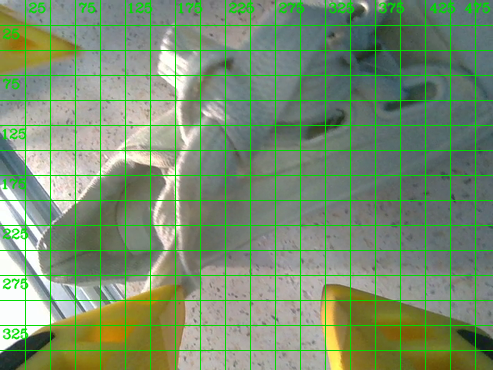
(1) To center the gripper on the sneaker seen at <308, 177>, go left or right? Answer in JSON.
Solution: {"result": "right"}
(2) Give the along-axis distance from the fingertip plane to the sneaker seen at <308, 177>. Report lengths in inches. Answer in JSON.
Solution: {"result_in": 1.5}
